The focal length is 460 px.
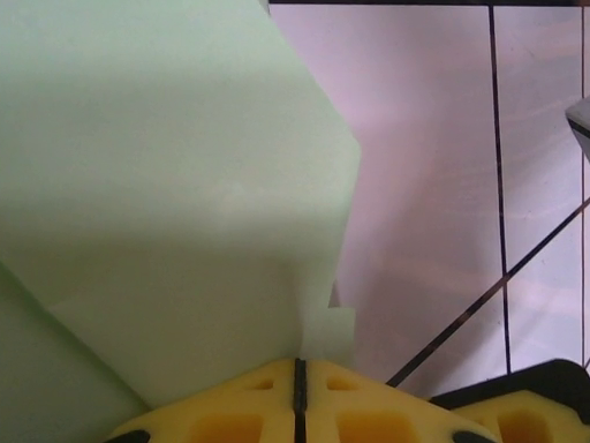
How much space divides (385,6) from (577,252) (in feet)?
0.64

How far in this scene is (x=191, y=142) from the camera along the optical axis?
3.19 inches

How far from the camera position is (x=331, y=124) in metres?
0.10

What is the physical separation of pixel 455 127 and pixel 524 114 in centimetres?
5.5

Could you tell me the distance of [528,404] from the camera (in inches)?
3.97

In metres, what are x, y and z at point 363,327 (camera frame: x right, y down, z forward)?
(0.017, 0.027, 0.116)

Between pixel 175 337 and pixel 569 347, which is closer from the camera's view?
pixel 175 337

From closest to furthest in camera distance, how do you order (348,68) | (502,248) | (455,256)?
(348,68)
(455,256)
(502,248)

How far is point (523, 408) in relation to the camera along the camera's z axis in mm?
100

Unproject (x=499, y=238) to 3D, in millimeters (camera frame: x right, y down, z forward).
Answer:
(76, 6, 168)

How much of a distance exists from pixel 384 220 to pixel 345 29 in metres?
0.05

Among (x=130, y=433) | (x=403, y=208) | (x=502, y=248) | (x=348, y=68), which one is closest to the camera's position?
(x=130, y=433)

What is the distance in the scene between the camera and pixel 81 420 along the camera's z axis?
0.07 meters

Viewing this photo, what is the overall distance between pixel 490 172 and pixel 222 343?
0.12m

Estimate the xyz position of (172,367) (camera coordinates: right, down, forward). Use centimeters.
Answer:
(-2.2, 2.6, 8.1)

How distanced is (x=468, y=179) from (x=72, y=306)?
12.2 cm

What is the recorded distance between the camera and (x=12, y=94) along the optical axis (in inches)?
2.40

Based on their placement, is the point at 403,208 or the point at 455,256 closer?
the point at 403,208

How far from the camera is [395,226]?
12.2 centimetres

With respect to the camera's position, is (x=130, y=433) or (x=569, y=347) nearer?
(x=130, y=433)

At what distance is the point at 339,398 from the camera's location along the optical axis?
0.240 ft

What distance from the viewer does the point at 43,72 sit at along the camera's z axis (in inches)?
2.48
